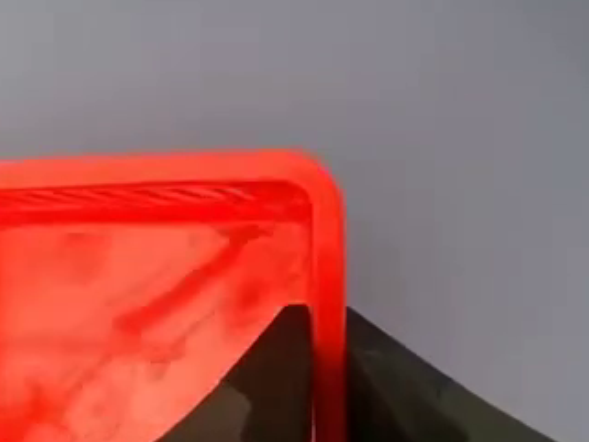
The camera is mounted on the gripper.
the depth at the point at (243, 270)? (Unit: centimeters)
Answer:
Around 15.8 centimeters
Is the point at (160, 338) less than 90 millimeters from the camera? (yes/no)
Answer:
No
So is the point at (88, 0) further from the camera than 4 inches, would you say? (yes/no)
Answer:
Yes
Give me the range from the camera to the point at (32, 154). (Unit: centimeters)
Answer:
Around 16.2 centimeters
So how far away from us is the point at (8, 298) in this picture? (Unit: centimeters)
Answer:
Around 16.4 centimeters
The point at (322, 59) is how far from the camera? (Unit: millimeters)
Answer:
Around 157 millimeters
